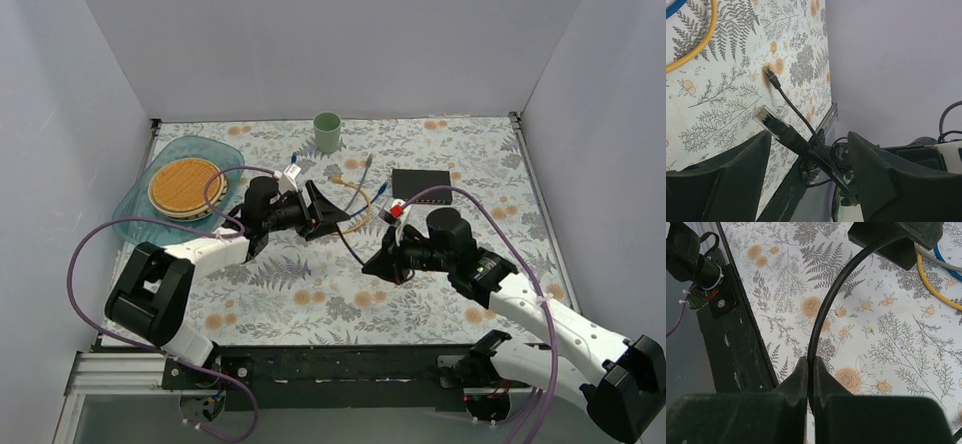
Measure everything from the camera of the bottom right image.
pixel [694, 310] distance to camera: 46.1 centimeters
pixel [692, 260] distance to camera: 35.1 centimeters
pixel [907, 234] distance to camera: 12.8 centimeters
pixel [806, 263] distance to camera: 38.2 centimeters
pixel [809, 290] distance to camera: 36.2 centimeters
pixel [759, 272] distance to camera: 42.0 centimeters
